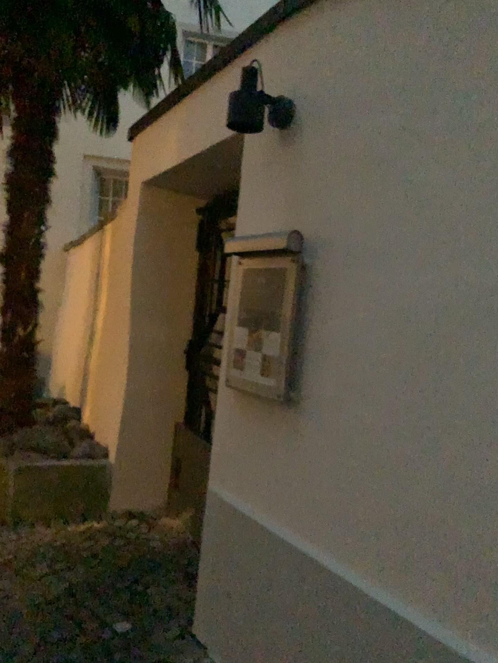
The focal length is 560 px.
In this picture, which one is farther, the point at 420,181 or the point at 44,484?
the point at 44,484

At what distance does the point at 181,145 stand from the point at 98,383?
6.82 ft

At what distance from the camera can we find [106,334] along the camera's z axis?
14.0 ft

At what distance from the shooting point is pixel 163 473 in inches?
142

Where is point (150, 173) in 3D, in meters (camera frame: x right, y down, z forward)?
(-0.59, -0.91, 3.33)

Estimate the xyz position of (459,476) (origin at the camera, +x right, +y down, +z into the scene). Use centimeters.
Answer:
(51, 37, 134)

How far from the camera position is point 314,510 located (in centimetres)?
175

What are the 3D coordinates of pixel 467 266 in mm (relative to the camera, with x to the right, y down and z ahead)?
(550, -145, 1396)

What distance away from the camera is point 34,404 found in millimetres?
4492

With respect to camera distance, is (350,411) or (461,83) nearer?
(461,83)

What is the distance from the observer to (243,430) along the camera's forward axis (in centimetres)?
212

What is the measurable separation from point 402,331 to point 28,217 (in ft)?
12.0

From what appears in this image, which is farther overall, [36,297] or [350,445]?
[36,297]

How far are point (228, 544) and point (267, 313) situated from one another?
2.96 ft

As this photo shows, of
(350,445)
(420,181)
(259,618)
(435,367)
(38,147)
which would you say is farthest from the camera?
(38,147)

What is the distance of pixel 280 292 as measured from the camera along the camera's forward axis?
6.30 ft

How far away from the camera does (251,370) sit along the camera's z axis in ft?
6.66

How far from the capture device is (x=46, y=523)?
3.34 metres

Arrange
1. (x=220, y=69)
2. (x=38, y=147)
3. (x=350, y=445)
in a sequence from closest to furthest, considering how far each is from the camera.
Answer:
1. (x=350, y=445)
2. (x=220, y=69)
3. (x=38, y=147)

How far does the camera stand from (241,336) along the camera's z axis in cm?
211

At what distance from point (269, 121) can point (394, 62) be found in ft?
1.62

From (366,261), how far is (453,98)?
1.63 feet

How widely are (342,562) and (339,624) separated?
0.55 feet
